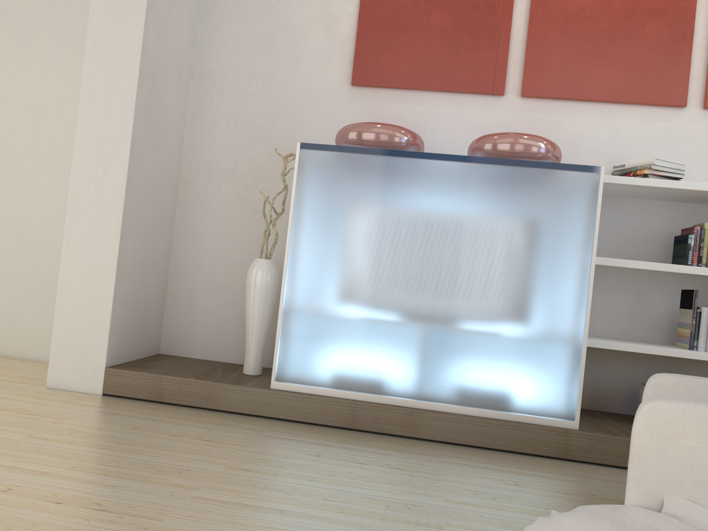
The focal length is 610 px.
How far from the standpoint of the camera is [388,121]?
408 cm

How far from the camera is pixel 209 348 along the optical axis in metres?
4.19

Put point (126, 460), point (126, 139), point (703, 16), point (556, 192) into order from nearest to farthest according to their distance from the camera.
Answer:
1. point (126, 460)
2. point (556, 192)
3. point (126, 139)
4. point (703, 16)

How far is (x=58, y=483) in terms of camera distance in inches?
85.2

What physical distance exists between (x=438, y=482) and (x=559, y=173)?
5.66ft

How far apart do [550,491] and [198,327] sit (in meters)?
2.52

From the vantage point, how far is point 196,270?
4.22 metres

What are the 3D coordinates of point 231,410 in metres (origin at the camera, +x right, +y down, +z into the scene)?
(-0.69, 0.81, 3.43)

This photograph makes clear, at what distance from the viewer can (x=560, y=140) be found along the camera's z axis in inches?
155

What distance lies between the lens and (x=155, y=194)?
12.9ft

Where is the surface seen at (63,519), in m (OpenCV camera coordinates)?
(-0.89, 0.78, 1.89)

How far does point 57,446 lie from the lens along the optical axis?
2555mm

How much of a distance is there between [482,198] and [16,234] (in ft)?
10.9

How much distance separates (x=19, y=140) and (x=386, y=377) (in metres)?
3.20

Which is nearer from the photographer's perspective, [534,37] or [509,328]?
[509,328]

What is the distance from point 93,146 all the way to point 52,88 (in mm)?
1206

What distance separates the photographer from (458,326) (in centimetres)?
331

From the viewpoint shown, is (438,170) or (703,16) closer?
(438,170)

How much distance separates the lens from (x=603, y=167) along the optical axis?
3.24 m

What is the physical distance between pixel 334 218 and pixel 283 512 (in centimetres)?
172

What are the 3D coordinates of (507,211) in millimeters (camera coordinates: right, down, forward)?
(824, -292, 3298)

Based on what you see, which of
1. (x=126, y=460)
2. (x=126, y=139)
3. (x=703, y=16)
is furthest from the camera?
(x=703, y=16)

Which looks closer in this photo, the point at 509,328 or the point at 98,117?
the point at 509,328
